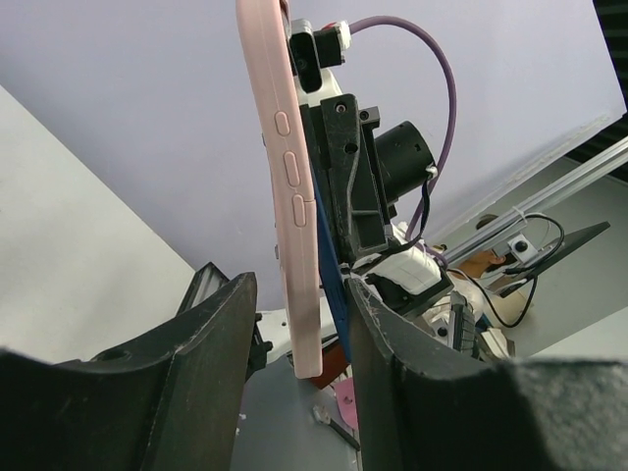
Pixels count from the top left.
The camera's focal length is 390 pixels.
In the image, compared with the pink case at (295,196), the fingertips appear lower.
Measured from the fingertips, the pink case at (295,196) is 0.04 meters away.
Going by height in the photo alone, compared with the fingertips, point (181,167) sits higher.
